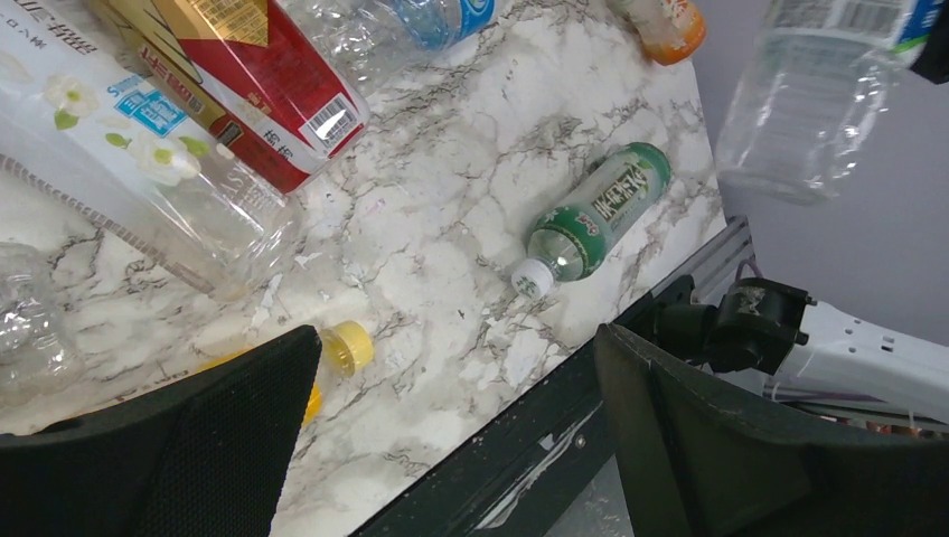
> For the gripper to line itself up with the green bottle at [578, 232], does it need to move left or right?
right
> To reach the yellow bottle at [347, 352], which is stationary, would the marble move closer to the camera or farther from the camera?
closer
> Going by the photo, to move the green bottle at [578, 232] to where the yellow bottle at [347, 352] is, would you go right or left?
left
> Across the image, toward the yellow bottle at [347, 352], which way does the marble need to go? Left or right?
left
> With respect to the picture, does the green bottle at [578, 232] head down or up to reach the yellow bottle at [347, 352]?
down
